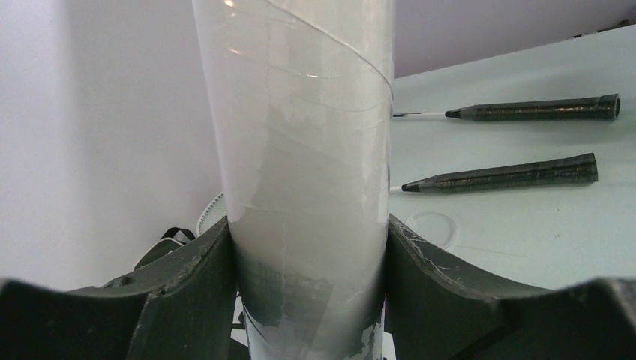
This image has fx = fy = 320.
- the point at (292, 161) or the point at (571, 146) farther away: point at (571, 146)
- real distance the point at (292, 161) to the point at (55, 142) (mm): 633
- line length the point at (421, 337) to the point at (346, 102) (mm): 70
- farthest of the point at (443, 199) and the point at (346, 102): point at (443, 199)
- the point at (205, 145) depth from viewpoint (mm): 743
- the point at (571, 146)–the point at (205, 145) distance (mm): 671
